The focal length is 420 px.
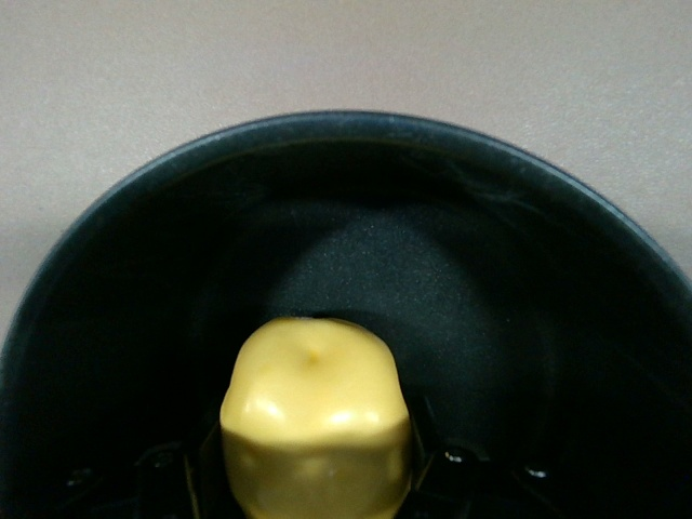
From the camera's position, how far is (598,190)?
0.160 metres

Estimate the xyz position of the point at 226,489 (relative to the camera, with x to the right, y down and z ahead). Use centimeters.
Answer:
(-4.0, 7.5, 13.6)

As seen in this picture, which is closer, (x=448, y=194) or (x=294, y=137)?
(x=294, y=137)

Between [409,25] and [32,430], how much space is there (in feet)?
0.589

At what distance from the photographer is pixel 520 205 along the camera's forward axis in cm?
9.2

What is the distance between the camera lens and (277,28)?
16.8 centimetres

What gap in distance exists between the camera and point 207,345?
0.174 m

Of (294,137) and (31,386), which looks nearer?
(294,137)

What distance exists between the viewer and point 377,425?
4.84 inches

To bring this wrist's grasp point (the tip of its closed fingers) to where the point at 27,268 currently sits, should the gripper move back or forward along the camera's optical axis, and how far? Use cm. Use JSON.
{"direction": "forward", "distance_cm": 3.0}

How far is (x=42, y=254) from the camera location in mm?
191

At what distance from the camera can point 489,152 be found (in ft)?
0.245

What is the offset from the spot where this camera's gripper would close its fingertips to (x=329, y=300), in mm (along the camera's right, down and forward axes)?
(3, -44, 8)

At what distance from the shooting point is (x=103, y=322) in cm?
12.2

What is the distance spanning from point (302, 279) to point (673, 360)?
0.401 ft

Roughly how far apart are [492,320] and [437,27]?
11.6 cm

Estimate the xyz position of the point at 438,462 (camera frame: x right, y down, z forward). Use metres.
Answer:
(0.024, 0.053, 0.110)

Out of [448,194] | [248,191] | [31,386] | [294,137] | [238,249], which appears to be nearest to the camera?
[294,137]

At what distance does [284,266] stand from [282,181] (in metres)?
0.050

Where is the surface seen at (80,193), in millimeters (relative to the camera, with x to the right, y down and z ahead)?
(-120, -31, 186)

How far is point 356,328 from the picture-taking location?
14.5 cm

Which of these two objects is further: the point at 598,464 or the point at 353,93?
the point at 353,93

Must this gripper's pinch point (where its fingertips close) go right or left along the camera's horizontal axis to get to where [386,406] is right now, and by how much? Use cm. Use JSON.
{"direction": "right", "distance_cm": 2.2}

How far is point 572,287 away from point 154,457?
134mm

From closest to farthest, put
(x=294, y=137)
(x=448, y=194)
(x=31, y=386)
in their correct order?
(x=294, y=137)
(x=31, y=386)
(x=448, y=194)

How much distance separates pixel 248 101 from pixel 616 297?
0.489 feet

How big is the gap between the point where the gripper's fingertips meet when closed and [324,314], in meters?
0.039
